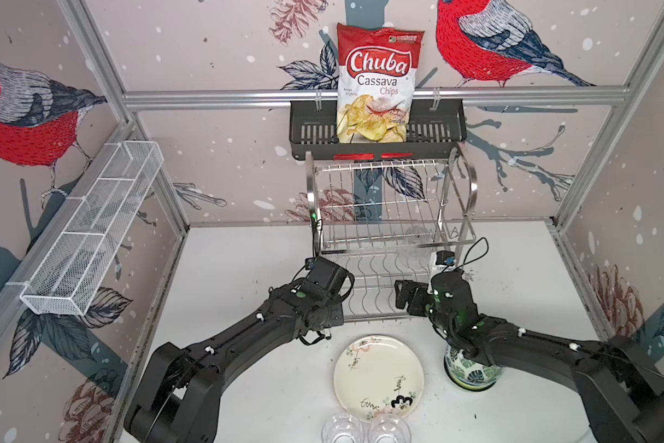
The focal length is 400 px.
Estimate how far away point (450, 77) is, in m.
0.948
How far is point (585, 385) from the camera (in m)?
0.471
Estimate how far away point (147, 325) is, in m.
1.072
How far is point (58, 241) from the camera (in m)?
0.711
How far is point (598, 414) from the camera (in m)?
0.475
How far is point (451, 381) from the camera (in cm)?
85.8
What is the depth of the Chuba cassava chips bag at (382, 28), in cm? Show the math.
Edges: (338, 23), (426, 32)
Physical size ≈ 19.0 cm
Size in pixels = √((426 - 338)² + (32 - 23)²) = 88 px
Distance = focal length · physical size / size in pixels = 400 · 19.0 / 88 = 86.4 cm
